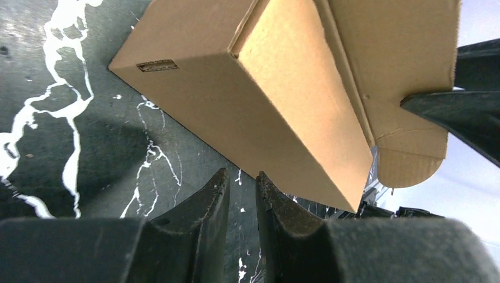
Side offset from my fingertips to the cardboard at pixel (228, 60) (cm)?
-> Left by 0.3 centimetres
